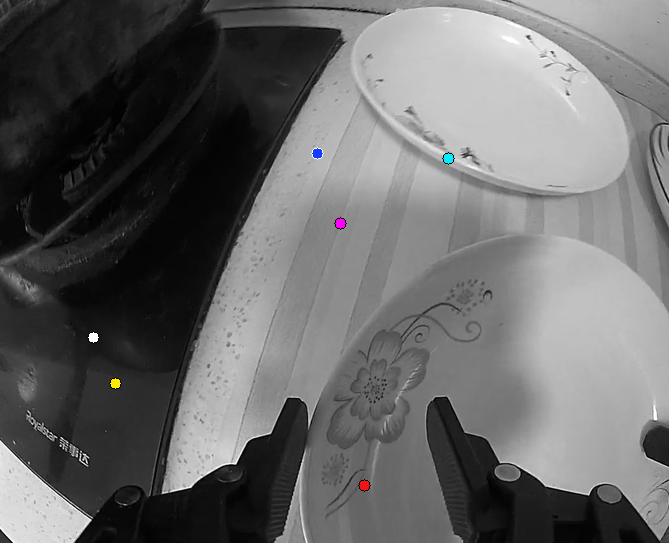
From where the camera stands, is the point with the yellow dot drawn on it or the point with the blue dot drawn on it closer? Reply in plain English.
Measured from the camera, the closer of the point with the yellow dot drawn on it and the point with the blue dot drawn on it is the point with the yellow dot drawn on it.
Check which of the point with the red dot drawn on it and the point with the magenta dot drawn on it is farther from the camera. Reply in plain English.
Looking at the point with the red dot drawn on it and the point with the magenta dot drawn on it, the one further back is the point with the magenta dot drawn on it.
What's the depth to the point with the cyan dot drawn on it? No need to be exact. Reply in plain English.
The depth of the point with the cyan dot drawn on it is 0.20 metres.
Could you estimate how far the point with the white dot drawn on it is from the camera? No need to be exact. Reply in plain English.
The depth at the point with the white dot drawn on it is 0.18 metres.
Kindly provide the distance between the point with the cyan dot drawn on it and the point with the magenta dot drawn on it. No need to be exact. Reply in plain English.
Taking depth into account, the point with the cyan dot drawn on it and the point with the magenta dot drawn on it are 0.08 metres apart.
